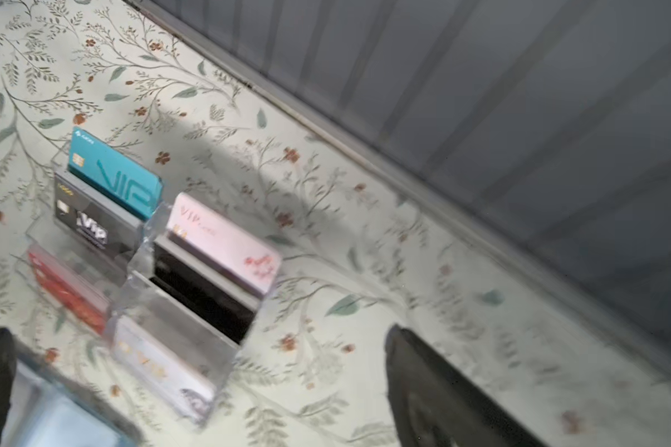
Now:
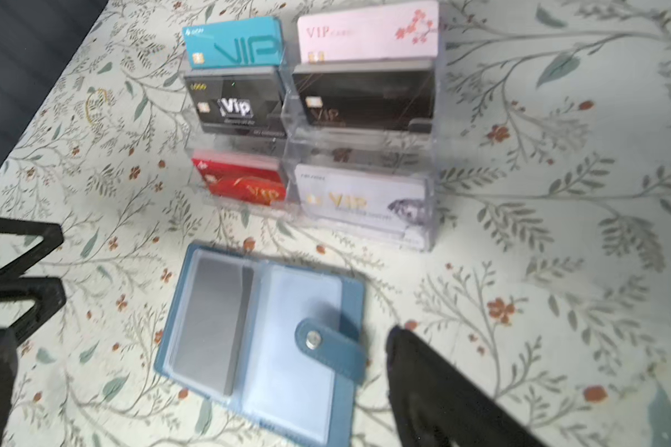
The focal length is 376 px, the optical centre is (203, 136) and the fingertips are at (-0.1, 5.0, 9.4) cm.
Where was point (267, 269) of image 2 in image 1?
[55, 396]
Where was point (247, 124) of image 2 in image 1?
[96, 245]
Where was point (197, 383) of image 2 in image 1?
out of view
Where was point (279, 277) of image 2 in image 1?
[63, 412]
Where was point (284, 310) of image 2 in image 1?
out of view
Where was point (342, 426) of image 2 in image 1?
out of view
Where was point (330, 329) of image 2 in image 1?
out of view
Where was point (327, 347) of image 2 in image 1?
out of view
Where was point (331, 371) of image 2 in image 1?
out of view
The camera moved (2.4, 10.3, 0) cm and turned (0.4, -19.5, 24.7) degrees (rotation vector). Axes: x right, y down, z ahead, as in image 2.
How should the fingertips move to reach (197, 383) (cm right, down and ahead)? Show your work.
Same point in image 1: out of view, so can't triangulate
Depth by eye ≈ 28.6 cm
Right of the camera ≈ -0.4 cm
Down from the camera ≈ 17.6 cm
Offset = (right, down, depth) − fingertips = (-0.4, 17.6, 28.6) − (-0.1, 5.0, 9.4) = (-0.3, 12.6, 19.2) cm
Would the fingertips close on that exact spot? no
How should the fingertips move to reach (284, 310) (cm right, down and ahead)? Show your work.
Same point in image 1: out of view, so can't triangulate
Depth by eye ≈ 28.1 cm
Right of the camera ≈ 6.1 cm
Down from the camera ≈ 12.2 cm
Offset = (right, down, depth) − fingertips = (6.1, 12.2, 28.1) − (-0.1, 5.0, 9.4) = (6.2, 7.2, 18.7) cm
Would the fingertips close on that exact spot? no
